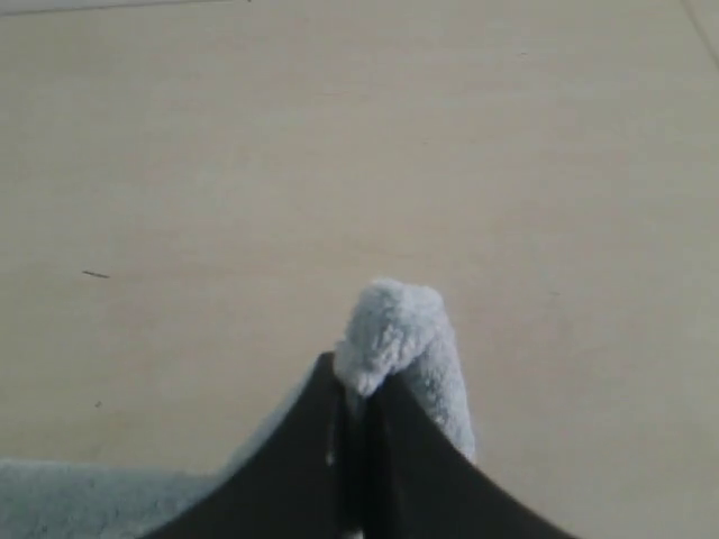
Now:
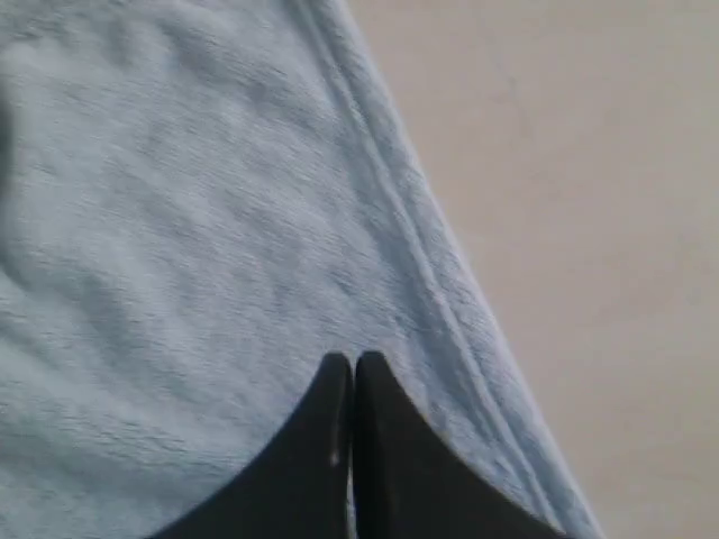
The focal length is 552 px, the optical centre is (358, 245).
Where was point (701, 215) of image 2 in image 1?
[707, 406]
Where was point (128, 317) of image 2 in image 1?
hidden
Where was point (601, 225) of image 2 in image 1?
[626, 409]
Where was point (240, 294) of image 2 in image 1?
hidden
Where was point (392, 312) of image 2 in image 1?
hidden
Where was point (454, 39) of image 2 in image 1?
[511, 252]
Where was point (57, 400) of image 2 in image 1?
hidden
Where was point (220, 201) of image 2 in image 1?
hidden
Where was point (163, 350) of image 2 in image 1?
hidden
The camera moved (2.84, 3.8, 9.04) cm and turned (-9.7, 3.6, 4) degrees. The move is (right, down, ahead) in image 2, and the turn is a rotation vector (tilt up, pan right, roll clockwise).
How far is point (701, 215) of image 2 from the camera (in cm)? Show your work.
Match in image 1: (707, 406)
Lens distortion: small
With the camera's turn undone = (707, 406) rotated by (9.7, -3.6, -4) degrees = (657, 283)
Disparity in y = 283 - 215 = 68 px
Pixels from centre = 283 - 245 = 38 px
Depth = (focal length · move down - pixels from centre · move ahead) / disparity = (552 · 3.8 - 38 · 9.04) / 68 = (2097.6 - 343.52) / 68 = 1754.08 / 68 = 25.8 cm
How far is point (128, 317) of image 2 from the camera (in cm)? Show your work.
Match in image 1: hidden, so can't triangulate
Depth ≈ 23.1 cm
